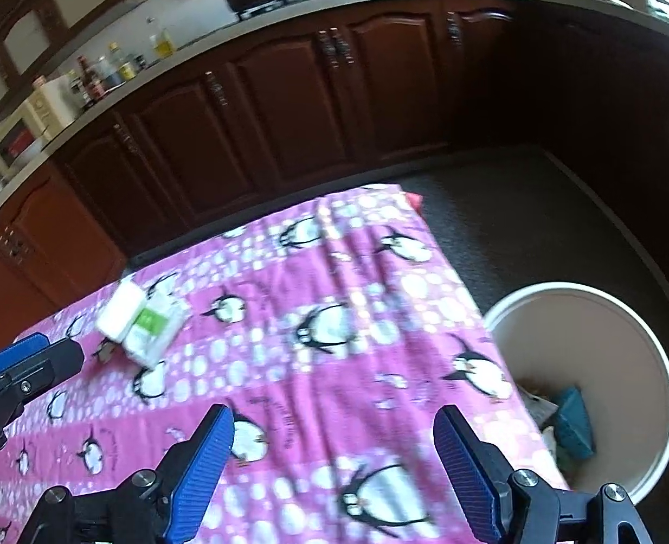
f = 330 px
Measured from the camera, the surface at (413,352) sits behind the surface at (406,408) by 3.1 cm.
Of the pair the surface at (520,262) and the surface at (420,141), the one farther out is the surface at (420,141).
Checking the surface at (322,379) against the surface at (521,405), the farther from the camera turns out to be the surface at (322,379).
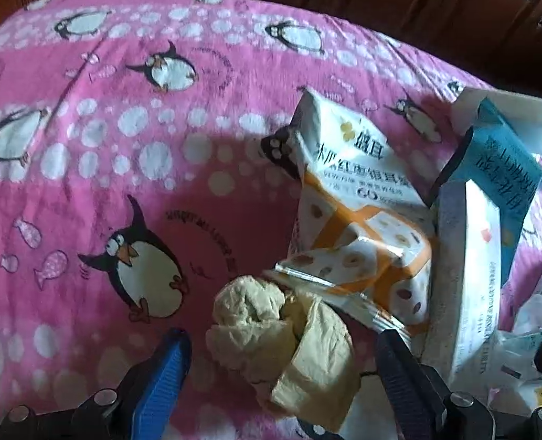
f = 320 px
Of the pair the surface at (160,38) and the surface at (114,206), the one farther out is the surface at (160,38).
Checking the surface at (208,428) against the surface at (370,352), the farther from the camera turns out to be the surface at (370,352).
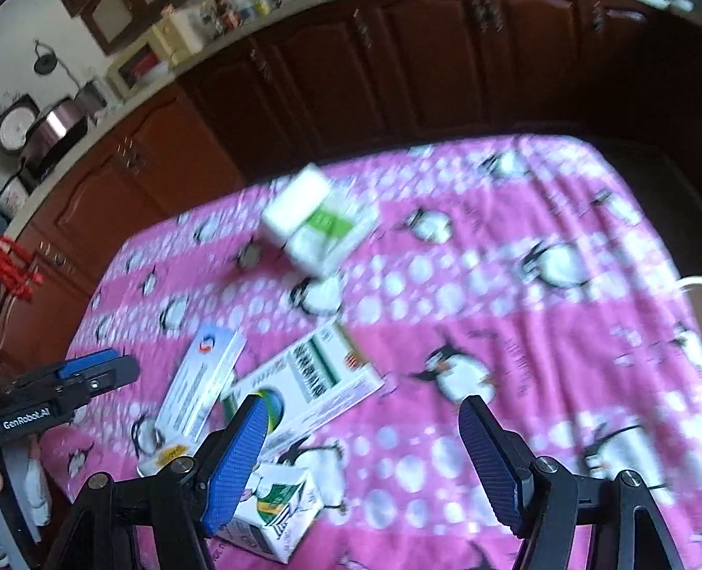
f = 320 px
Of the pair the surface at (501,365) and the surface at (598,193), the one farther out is the surface at (598,193).
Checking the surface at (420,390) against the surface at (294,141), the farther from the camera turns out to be the surface at (294,141).
